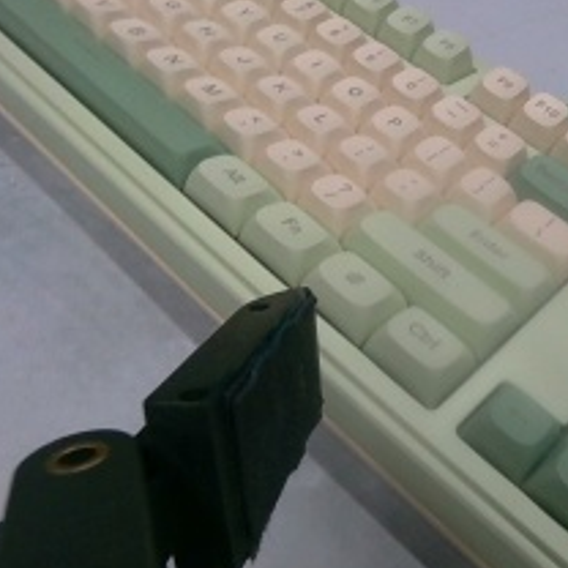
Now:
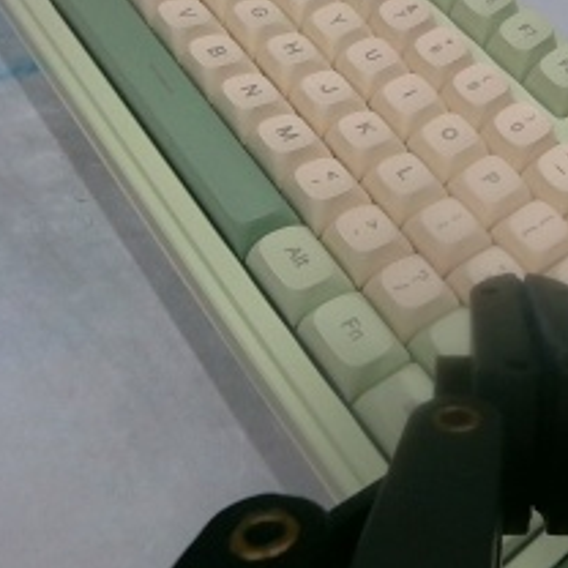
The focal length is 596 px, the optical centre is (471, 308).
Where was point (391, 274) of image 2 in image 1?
[321, 185]
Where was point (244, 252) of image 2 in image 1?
[183, 179]
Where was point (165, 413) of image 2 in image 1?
[111, 331]
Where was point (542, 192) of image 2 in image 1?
[438, 130]
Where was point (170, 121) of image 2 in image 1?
[100, 80]
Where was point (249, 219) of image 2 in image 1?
[187, 150]
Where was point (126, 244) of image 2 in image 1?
[55, 199]
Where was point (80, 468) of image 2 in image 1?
[28, 379]
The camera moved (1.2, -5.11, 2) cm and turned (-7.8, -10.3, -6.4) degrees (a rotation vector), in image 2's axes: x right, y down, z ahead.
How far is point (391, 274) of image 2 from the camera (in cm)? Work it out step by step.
In image 1: (321, 185)
Lens distortion: small
Corrected for the turn = (321, 185) rotated by (7.8, 10.3, 6.4) degrees = (447, 92)
Parallax in y = 92 - 274 = -182 px
Pixels from centre = 92 - 308 = -216 px
Depth = (focal length × move down - pixels from centre × move ahead) / parallax = (596 × (-5.11) - (-216) × 2) / (-182) = (-3045.56 - (-432)) / (-182) = -2613.56 / (-182) = 14.4 cm
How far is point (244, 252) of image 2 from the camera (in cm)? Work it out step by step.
In image 1: (183, 179)
Lens distortion: small
Corrected for the turn = (183, 179) rotated by (7.8, 10.3, 6.4) degrees = (317, 77)
Parallax in y = 77 - 252 = -175 px
Pixels from centre = 77 - 308 = -231 px
Depth = (focal length × move down - pixels from centre × move ahead) / parallax = (596 × (-5.11) - (-231) × 2) / (-175) = (-3045.56 - (-462)) / (-175) = -2583.56 / (-175) = 14.8 cm
